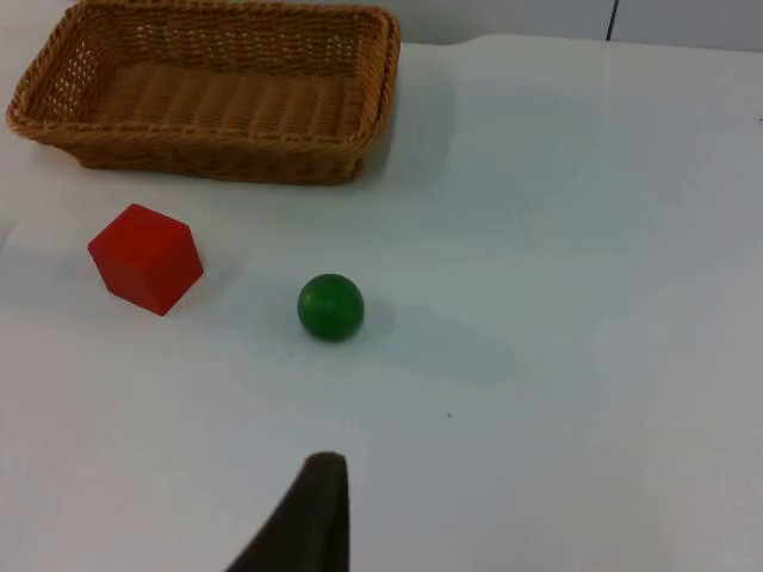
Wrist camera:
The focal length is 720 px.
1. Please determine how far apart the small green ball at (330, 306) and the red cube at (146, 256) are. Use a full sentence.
In the real scene, the small green ball and the red cube are separated by 5 in, point to point.
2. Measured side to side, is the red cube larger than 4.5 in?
no
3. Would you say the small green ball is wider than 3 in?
no
